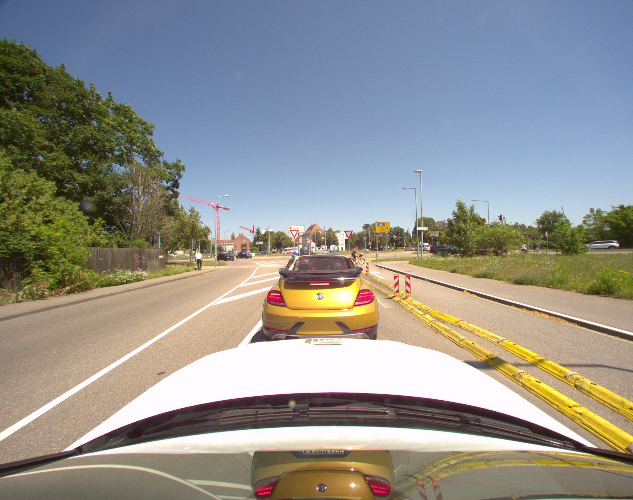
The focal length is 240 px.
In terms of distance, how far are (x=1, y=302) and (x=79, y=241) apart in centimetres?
375

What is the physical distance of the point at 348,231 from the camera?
21586mm

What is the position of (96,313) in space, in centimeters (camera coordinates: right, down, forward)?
(-638, 182, 673)

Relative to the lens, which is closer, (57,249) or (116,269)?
(57,249)

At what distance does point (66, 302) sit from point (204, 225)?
96.5 feet

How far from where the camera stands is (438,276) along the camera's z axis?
38.7 feet

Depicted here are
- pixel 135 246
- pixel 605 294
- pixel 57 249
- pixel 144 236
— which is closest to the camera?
pixel 605 294

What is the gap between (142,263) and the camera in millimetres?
15980

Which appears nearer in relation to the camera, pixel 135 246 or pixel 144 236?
pixel 135 246

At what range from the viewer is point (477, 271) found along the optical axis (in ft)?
35.5

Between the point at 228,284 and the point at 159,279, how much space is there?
6314 millimetres

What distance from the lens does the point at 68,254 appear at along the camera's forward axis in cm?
1033

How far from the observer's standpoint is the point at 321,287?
353 cm

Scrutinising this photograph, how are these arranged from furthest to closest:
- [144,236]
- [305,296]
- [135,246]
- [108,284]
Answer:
[144,236], [135,246], [108,284], [305,296]

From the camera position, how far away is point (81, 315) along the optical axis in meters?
6.54

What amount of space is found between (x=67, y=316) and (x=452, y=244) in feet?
88.1

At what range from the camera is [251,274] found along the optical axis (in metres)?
16.6

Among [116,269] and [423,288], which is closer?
[423,288]

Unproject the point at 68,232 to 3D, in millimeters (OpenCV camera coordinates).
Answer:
(-12246, -764, 11496)

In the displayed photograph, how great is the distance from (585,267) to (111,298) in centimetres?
2114

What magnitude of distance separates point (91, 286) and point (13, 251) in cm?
297

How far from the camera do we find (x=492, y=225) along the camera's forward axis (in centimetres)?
2400

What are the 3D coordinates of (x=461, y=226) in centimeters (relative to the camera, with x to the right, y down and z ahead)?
(1363, -209, 2290)
